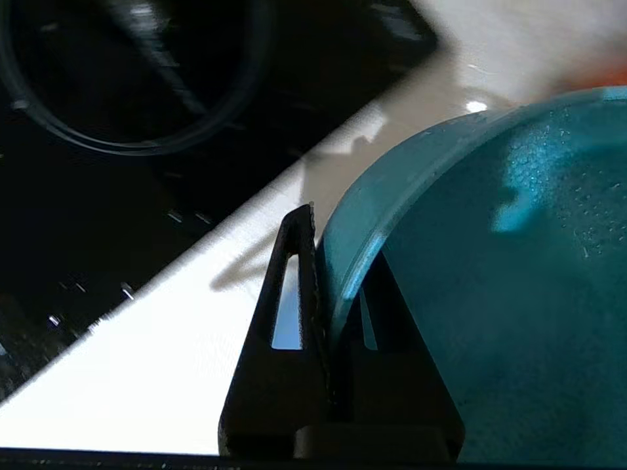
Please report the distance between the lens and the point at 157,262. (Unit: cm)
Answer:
29.5 cm, roughly.
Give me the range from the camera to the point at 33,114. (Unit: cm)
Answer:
About 28.2 cm.
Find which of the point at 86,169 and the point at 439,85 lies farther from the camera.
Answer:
The point at 439,85 is farther.
